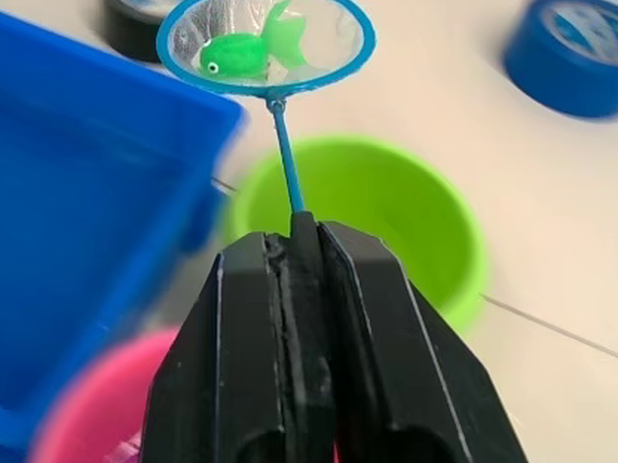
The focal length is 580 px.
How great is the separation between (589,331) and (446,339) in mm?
318

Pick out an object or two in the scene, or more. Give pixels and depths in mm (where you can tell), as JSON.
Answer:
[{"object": "green bucket", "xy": [366, 215]}, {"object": "green fish", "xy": [248, 43], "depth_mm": 189}]

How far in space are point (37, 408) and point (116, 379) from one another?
1.19 inches

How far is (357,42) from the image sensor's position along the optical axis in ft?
0.629

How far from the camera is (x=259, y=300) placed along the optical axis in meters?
0.068

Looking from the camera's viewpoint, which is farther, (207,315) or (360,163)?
(360,163)

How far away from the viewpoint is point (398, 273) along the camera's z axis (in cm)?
7.3

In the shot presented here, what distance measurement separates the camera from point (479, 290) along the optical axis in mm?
281

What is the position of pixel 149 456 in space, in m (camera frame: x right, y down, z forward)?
(-0.016, 0.022, 0.056)

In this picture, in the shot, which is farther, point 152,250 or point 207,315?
point 152,250

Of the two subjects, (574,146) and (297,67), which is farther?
(574,146)

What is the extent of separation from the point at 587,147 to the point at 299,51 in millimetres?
342

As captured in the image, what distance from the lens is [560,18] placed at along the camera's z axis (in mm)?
484

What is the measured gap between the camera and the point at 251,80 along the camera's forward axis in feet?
0.638

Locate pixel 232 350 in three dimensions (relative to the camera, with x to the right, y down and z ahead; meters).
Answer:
(-0.008, 0.013, 0.062)

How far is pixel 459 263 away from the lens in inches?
11.74

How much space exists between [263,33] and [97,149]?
193 millimetres

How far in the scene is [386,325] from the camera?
0.065 m
